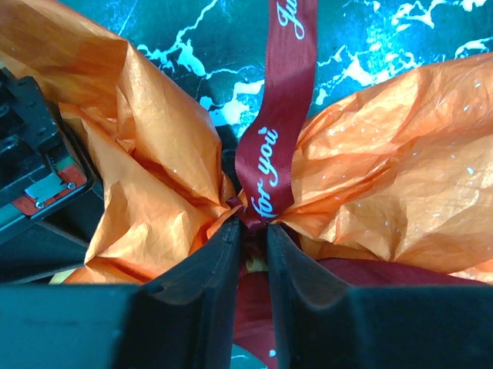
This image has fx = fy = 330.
To drag the orange wrapping paper near column 441, row 163 toward the middle of the image, which side of it do you hold, left or right? -> left
From which side should air be blown at the orange wrapping paper near column 441, row 163 to move it away from the photo's middle, left or right? -> left
